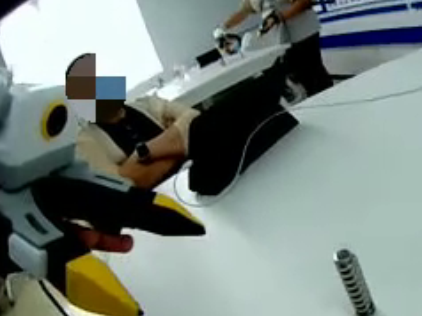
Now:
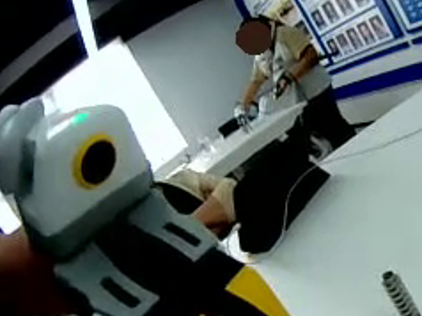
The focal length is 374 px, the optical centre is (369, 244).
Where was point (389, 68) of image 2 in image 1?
[382, 26]
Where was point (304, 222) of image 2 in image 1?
[261, 169]
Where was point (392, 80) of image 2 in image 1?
[382, 39]
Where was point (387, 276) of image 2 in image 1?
[343, 254]
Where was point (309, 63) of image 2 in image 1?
[301, 6]
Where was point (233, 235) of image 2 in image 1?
[183, 172]
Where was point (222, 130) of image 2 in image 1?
[200, 59]
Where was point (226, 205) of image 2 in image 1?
[183, 138]
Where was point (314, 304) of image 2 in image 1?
[256, 265]
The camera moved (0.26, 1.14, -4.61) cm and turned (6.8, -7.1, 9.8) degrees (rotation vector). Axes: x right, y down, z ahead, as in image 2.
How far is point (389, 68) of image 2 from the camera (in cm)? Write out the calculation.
Same point in image 1: (382, 26)
Lens distortion: too large to triangulate
Depth ~ 306.2 cm
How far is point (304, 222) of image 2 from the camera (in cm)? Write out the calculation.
Same point in image 1: (261, 169)
Lens distortion: small
Corrected for the turn = (261, 169) rotated by (-6.8, 7.1, -9.8) degrees = (304, 230)
Disparity in y = 230 - 222 = 8 px, too small to triangulate
Depth ~ 60.6 cm
